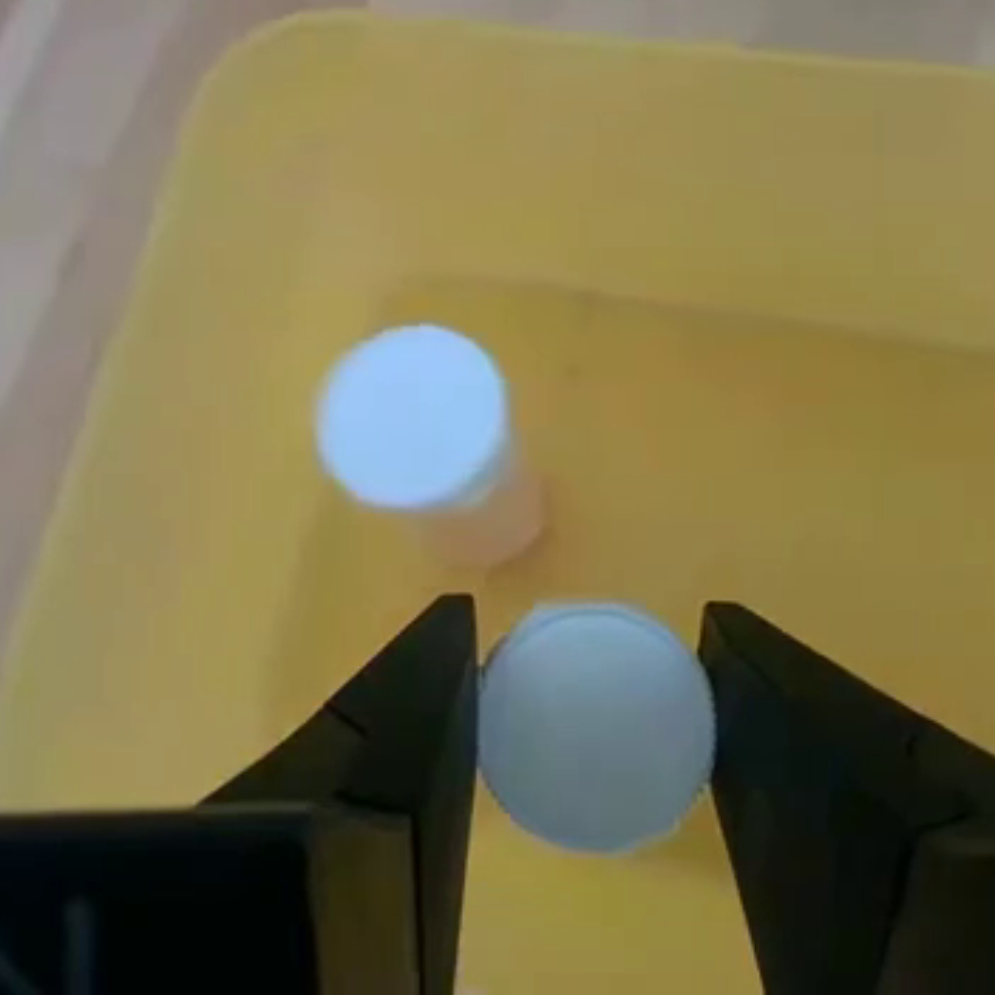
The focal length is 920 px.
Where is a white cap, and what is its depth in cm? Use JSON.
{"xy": [596, 693], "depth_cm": 10.2}
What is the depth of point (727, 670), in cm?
9.6
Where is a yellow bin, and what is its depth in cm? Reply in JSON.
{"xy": [948, 333], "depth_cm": 18.0}
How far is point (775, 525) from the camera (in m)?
0.18
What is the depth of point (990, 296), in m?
0.17
